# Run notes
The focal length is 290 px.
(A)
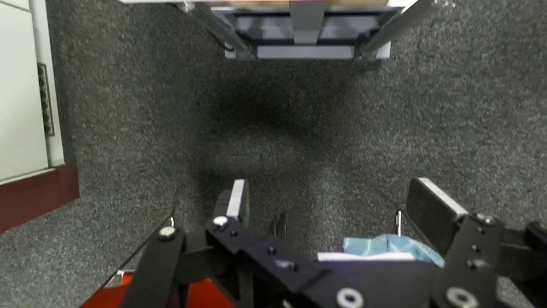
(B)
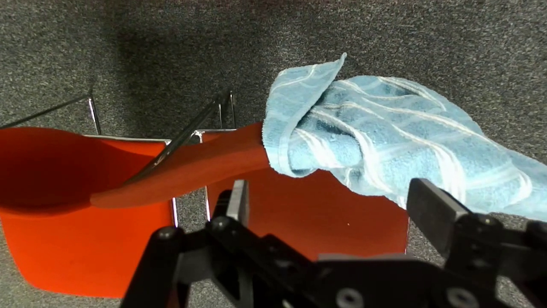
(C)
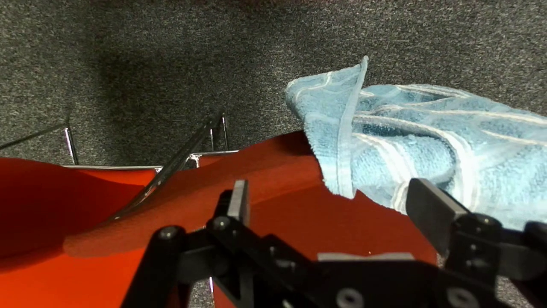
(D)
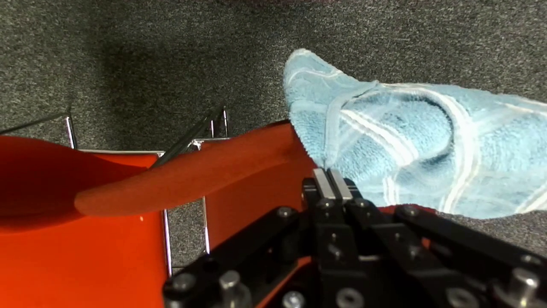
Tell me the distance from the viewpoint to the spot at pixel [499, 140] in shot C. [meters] 0.19 m.
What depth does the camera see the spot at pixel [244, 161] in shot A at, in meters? 1.25 m.
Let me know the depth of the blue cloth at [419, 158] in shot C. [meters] 0.18 m.
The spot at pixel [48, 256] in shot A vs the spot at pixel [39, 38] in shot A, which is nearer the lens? The spot at pixel [39, 38] in shot A.
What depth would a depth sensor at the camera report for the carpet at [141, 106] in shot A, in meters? 1.26 m.
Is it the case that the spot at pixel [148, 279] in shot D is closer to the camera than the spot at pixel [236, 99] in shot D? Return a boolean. True
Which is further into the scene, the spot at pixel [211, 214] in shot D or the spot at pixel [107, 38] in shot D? The spot at pixel [107, 38] in shot D.
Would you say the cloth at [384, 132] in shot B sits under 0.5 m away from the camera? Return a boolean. True
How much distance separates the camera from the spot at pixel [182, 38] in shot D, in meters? 0.89 m.
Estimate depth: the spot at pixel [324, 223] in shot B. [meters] 0.64 m.
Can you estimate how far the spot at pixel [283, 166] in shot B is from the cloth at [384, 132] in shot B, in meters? 0.09 m.
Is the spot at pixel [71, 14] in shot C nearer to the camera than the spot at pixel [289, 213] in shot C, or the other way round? The spot at pixel [289, 213] in shot C.
